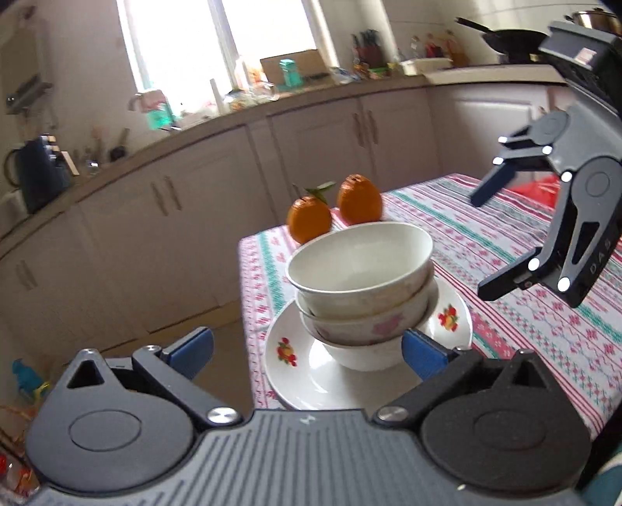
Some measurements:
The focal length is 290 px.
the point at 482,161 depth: 98.8 cm
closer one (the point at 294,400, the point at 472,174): The point at 294,400
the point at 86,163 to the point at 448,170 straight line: 178.1 cm
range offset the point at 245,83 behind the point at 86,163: 20.9 cm
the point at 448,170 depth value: 123.2 cm
